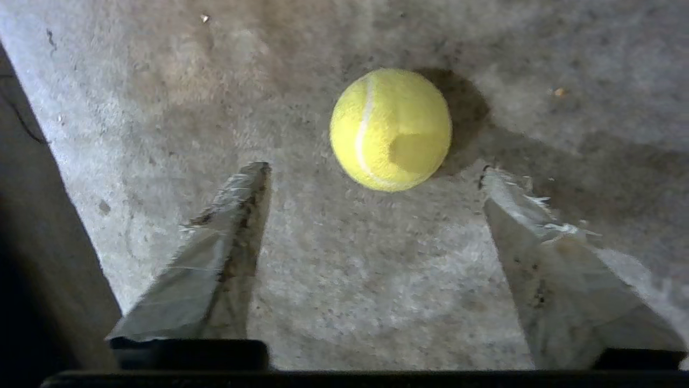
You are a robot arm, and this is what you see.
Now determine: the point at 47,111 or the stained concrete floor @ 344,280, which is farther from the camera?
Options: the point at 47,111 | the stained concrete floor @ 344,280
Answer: the point at 47,111
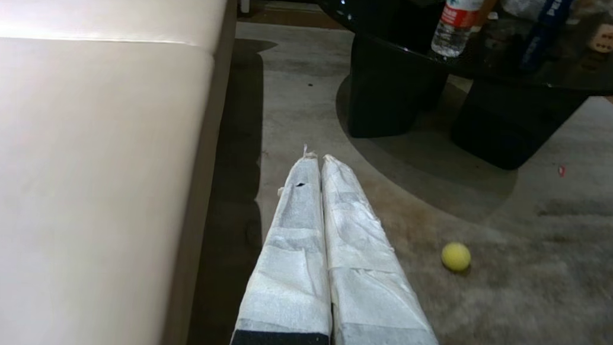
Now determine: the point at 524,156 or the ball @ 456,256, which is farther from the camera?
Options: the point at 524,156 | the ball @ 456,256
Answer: the point at 524,156
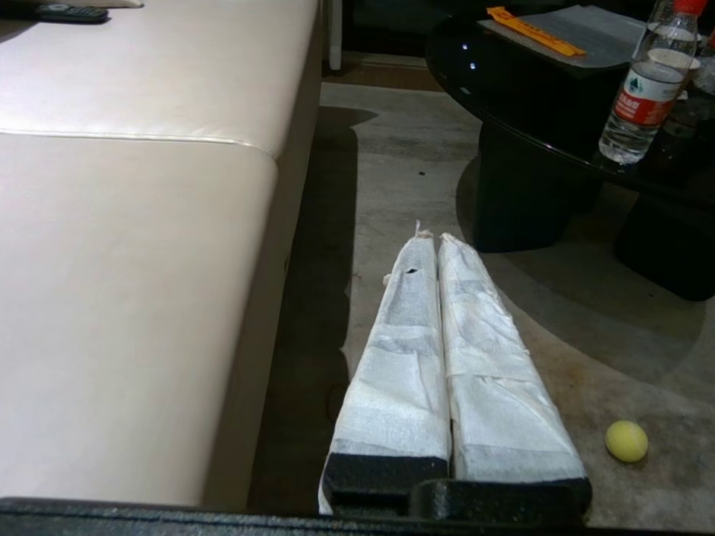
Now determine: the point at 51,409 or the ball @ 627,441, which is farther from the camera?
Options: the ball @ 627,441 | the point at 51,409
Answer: the ball @ 627,441
